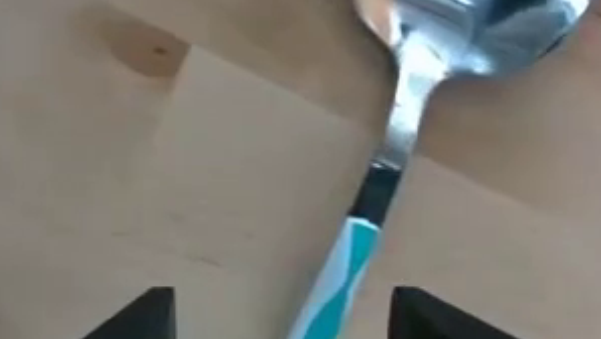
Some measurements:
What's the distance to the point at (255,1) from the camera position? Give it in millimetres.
120 mm.

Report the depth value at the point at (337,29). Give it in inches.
4.8 in.

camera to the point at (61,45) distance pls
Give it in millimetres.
119 mm.

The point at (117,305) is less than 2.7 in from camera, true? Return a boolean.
False

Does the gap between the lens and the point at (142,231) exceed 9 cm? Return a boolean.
True

